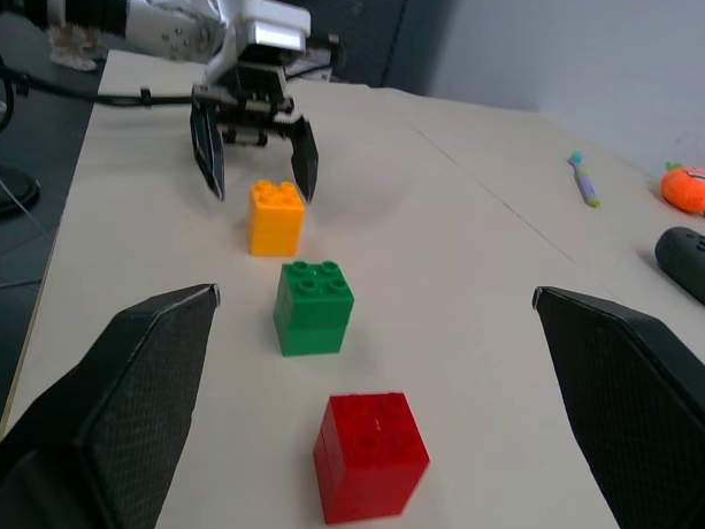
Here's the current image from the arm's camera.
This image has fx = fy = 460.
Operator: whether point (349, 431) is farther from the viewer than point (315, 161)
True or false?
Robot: False
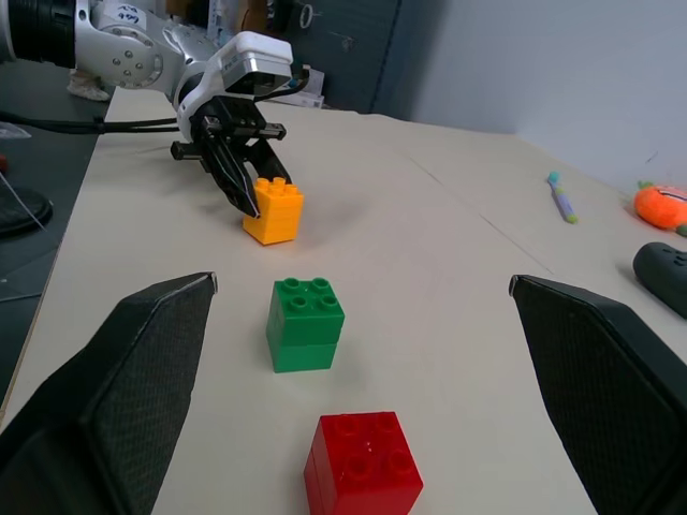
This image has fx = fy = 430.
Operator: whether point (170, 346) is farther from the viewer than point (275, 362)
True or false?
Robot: False
